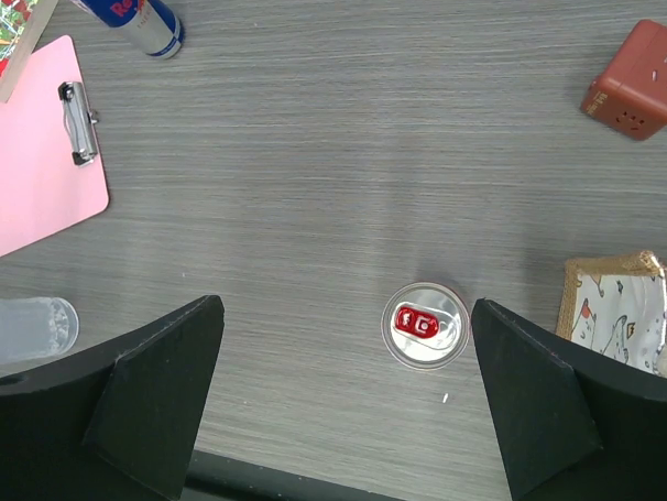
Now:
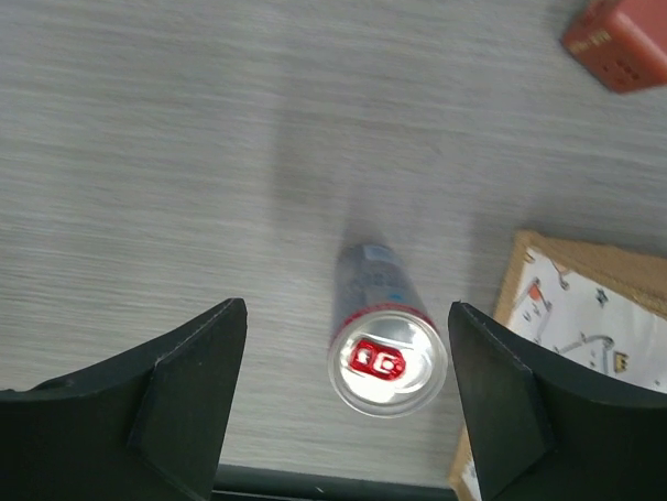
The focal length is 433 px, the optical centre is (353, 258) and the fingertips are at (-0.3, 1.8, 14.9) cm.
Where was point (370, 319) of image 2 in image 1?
[410, 292]
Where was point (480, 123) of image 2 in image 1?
[521, 177]
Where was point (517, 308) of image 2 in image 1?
[574, 330]
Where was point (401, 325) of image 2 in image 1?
[435, 296]
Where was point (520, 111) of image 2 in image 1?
[554, 164]
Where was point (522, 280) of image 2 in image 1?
[576, 304]
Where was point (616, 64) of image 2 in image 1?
[624, 116]
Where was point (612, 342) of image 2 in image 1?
[626, 318]
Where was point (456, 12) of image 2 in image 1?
[491, 101]
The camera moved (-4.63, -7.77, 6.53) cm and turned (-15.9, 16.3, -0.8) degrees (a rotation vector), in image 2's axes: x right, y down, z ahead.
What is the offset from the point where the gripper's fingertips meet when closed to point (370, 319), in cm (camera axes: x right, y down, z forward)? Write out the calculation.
Match in image 1: (410, 292)
Lens distortion: small
Corrected for the turn = (410, 292) rotated by (15.9, -16.3, 0.8) degrees = (285, 170)
Shift in y = 170 - 319 = -149 px
Pixels from centre = 170 - 258 = -88 px
Depth = (focal length * move down - pixels from centre * move ahead) / shift = (433 * (-7.77) - (-88) * 6.53) / (-149) = (-3364.41 - (-574.64)) / (-149) = -2789.77 / (-149) = 18.7 cm
Right of the camera = (x - centre x) * depth / focal length = (370 - 353) * 18.7 / 433 = 0.7 cm
Down from the camera = (y - centre y) * depth / focal length = (319 - 258) * 18.7 / 433 = 2.6 cm
From the fingertips = (right, down, depth) - fingertips = (0.7, 2.6, 18.7) - (-0.3, 1.8, 14.9) = (1.0, 0.8, 3.8) cm
Is that point where the fingertips would close? no
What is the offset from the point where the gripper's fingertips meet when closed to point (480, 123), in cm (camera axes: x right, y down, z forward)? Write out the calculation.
Match in image 1: (521, 177)
Lens distortion: small
Corrected for the turn = (521, 177) rotated by (15.9, -16.3, 0.8) degrees = (400, 54)
Shift in x = 400 - 480 = -80 px
Pixels from centre = 400 - 353 = 47 px
Depth = (focal length * move right - pixels from centre * move ahead) / shift = (433 * (-4.63) - 47 * 6.53) / (-80) = (-2004.79 - 306.91) / (-80) = -2311.7 / (-80) = 28.9 cm
Right of the camera = (x - centre x) * depth / focal length = (480 - 353) * 28.9 / 433 = 8.5 cm
Down from the camera = (y - centre y) * depth / focal length = (123 - 258) * 28.9 / 433 = -9.0 cm
From the fingertips = (right, down, depth) - fingertips = (8.5, -9.0, 28.9) - (-0.3, 1.8, 14.9) = (8.8, -10.8, 14.0) cm
Is that point where the fingertips would close? no
